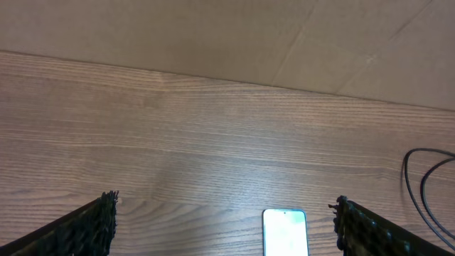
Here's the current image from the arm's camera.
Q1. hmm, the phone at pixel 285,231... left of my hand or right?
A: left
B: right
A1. B

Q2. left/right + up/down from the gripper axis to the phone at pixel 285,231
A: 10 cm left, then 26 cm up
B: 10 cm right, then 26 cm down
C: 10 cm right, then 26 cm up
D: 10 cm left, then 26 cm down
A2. B

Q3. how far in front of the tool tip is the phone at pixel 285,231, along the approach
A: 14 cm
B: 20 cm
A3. B

